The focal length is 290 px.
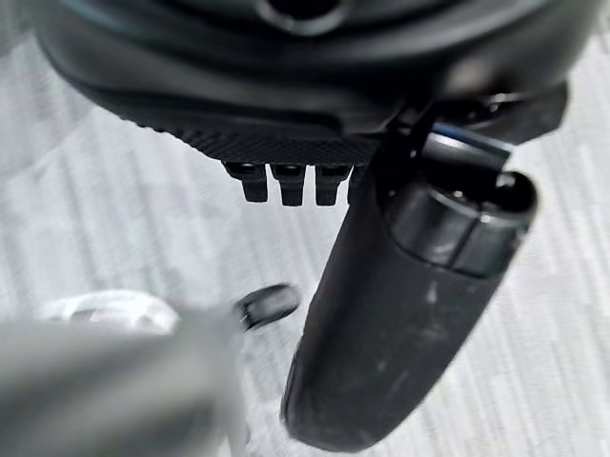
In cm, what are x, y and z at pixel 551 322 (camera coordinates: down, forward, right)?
(19.8, 70.7, 56.1)

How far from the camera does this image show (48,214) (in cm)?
55.0

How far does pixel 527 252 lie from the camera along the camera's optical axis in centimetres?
71.3

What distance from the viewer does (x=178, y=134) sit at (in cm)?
6.9

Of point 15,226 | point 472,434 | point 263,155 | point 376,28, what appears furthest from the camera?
point 472,434

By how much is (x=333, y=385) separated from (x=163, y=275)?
58.8 cm

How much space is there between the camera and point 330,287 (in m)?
0.065

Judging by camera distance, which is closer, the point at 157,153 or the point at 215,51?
the point at 215,51

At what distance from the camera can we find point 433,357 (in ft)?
0.196

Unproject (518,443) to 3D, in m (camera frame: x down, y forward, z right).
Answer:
(0.463, 0.661, 0.453)

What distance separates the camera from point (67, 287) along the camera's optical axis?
1.781 ft

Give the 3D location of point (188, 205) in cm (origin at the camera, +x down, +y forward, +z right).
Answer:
(-7.2, 58.8, -26.8)

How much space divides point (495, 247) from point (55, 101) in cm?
80.8

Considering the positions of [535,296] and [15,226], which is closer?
[15,226]

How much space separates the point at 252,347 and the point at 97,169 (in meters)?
0.464

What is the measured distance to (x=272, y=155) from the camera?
83 mm

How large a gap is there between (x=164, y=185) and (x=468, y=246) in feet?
2.113

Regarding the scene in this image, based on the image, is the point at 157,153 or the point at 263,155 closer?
the point at 263,155

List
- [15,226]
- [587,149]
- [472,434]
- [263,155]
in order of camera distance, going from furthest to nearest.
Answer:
[587,149]
[472,434]
[15,226]
[263,155]

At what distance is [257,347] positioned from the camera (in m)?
0.580

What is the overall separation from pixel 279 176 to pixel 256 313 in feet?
1.589

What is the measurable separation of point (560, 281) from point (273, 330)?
710mm

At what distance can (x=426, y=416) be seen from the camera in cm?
63.2
